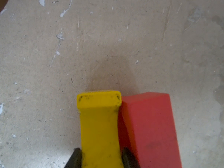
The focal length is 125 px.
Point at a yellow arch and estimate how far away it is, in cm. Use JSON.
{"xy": [100, 128], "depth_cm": 8.7}
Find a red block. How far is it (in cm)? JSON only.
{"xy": [150, 137], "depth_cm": 8.0}
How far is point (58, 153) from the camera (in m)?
0.119
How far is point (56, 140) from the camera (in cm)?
11.9
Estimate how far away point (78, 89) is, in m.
0.121
